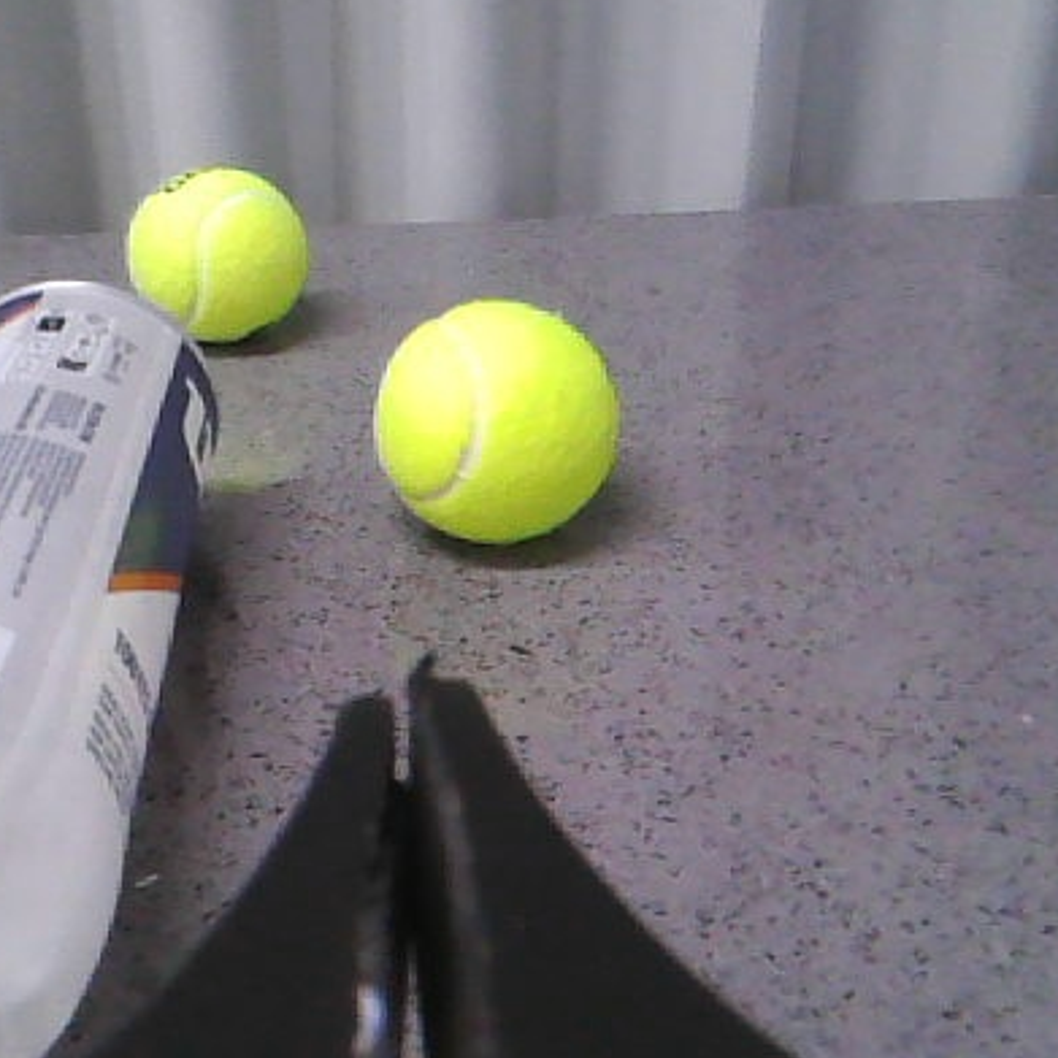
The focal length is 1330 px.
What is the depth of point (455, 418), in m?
0.35
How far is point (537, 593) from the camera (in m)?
0.35
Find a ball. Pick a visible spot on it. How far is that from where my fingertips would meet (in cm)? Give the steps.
Where the fingertips would meet: pixel (420, 789), depth ≈ 11.7 cm
Ball: pixel (493, 399), depth ≈ 34.4 cm
Forward = object depth - fingertip depth = 34.4 - 11.7 = 22.7 cm
Right of the fingertips ≈ 2.5 cm
Down from the fingertips ≈ -3.8 cm
Total distance = √(forward² + right² + down²) = √(22.7² + 2.5² + (-3.8)²) = 23.2 cm
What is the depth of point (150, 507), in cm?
28.9
